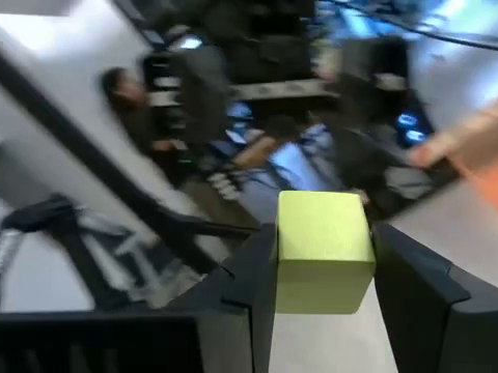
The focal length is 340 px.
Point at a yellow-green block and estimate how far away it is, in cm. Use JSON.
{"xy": [326, 252], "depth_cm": 9.9}
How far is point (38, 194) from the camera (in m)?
3.60
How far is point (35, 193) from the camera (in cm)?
359.2
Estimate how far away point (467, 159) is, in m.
0.54
